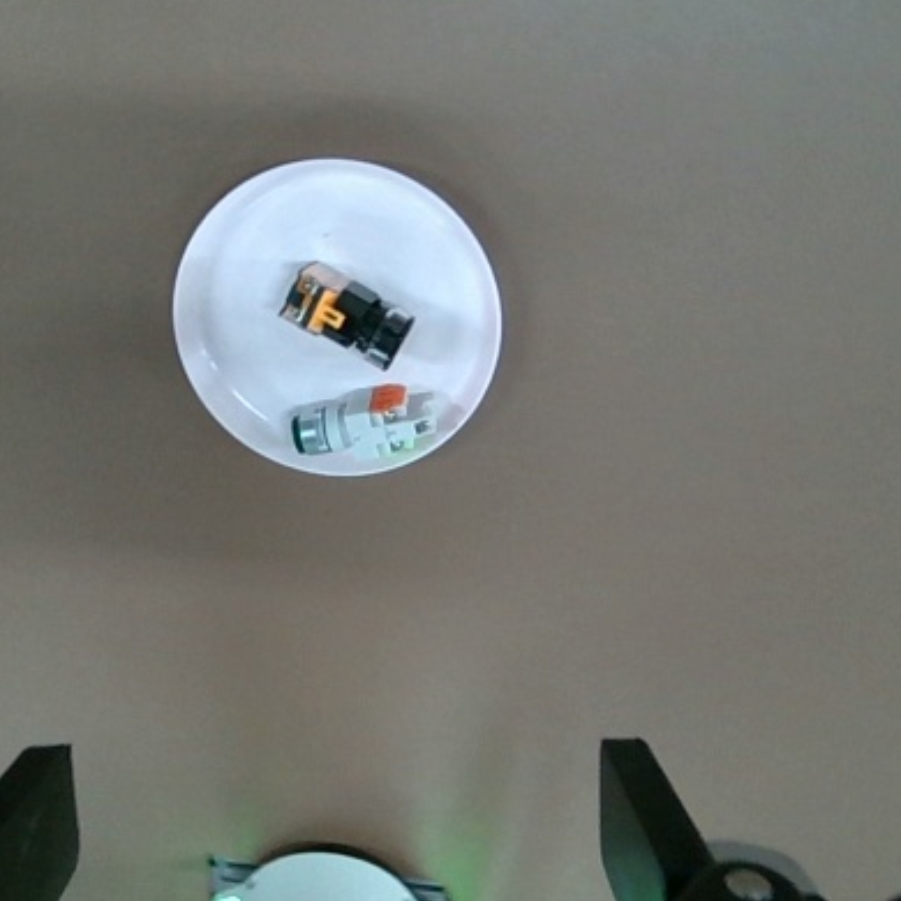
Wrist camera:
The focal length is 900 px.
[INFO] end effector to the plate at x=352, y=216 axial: 338 mm
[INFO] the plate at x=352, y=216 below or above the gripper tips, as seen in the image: above
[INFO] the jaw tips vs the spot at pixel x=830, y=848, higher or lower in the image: higher
